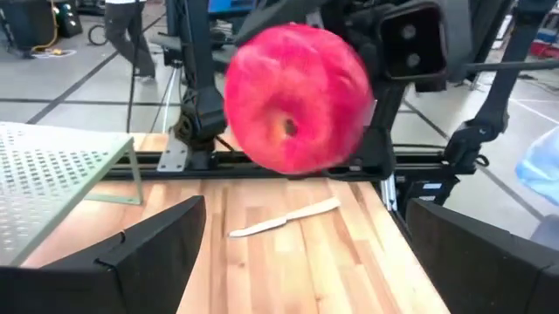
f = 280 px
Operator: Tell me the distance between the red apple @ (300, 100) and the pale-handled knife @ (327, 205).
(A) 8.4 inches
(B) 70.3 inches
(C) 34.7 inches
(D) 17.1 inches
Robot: D
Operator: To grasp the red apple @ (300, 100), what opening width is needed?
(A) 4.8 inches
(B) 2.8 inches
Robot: B
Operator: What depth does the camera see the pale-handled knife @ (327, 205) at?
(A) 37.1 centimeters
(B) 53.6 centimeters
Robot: B
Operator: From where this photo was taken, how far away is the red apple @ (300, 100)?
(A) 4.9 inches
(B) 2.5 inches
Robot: A
